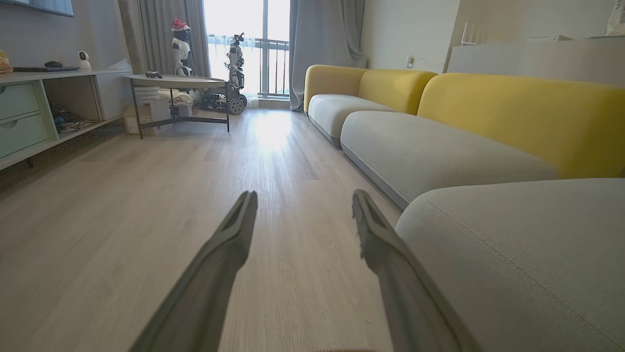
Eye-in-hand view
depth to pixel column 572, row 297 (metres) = 0.32
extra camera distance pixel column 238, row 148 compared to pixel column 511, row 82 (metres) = 0.67
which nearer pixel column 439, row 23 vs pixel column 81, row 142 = pixel column 81, row 142
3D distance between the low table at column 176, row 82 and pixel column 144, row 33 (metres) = 1.66
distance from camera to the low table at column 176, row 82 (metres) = 1.81
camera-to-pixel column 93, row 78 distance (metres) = 1.51
